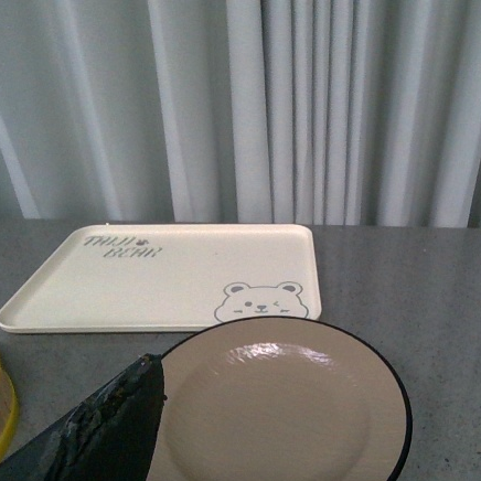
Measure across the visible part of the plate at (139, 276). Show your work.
Actual size ≈ 38.2 cm
Edges: (28, 279), (316, 276)
Size in the image = √((316 - 28)² + (279 - 276)²) = 288 px
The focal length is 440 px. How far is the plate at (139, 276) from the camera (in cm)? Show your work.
Distance from the camera = focal length · actual size / size in the image = 440 · 38.2 / 288 = 58.4 cm
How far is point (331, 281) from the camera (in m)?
0.599
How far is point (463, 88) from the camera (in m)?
0.642
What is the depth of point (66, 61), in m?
0.635
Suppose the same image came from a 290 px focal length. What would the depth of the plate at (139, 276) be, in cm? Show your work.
Distance from the camera = focal length · actual size / size in the image = 290 · 38.2 / 288 = 38.5 cm
